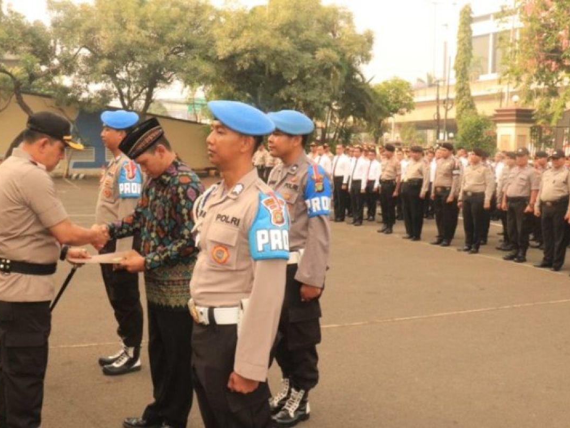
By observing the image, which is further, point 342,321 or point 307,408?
point 342,321

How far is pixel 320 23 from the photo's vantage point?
2889cm

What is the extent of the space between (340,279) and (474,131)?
757 inches

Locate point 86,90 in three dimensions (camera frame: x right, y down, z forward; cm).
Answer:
(-802, -501, 2905)

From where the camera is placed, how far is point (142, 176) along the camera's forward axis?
5464 millimetres

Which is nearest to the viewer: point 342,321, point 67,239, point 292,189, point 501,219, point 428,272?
point 67,239

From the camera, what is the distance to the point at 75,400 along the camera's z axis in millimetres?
4841

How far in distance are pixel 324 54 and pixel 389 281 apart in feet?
63.7

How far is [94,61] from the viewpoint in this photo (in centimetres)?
2846

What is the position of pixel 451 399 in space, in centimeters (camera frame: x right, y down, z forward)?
(116, 129, 497)

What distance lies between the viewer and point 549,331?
6.81 m

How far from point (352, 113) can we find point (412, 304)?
75.9 ft

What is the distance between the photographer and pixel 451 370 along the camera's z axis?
18.3 ft

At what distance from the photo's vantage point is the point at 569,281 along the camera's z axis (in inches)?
377

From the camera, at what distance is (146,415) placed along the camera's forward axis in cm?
432

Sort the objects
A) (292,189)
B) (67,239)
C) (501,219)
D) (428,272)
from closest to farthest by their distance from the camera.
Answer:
(67,239) < (292,189) < (428,272) < (501,219)

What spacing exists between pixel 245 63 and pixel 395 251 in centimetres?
1721

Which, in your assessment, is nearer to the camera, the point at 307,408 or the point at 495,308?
the point at 307,408

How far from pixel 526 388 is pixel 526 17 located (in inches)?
692

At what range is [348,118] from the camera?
1227 inches

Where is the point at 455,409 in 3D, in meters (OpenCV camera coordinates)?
(1.15, 1.31, 4.80)

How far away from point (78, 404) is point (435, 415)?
2365 mm

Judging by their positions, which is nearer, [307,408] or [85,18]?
[307,408]
